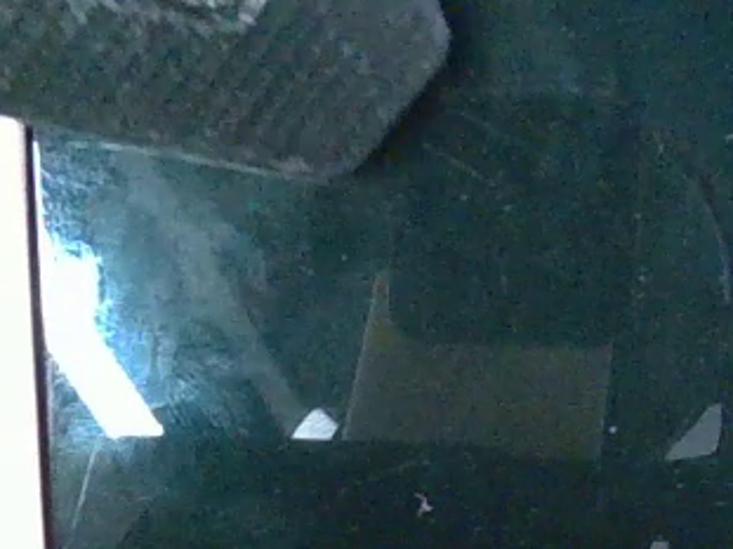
how far away is the black phone near <456, 533> from the camera in this shot
3.2 inches.

Tell me if the point at <715, 484> is beyond 2 inches from the camera. (yes/no)
Yes.

Length of the straight line joining the black phone near <456, 533> and the point at <69, 526>?
1.4 inches.

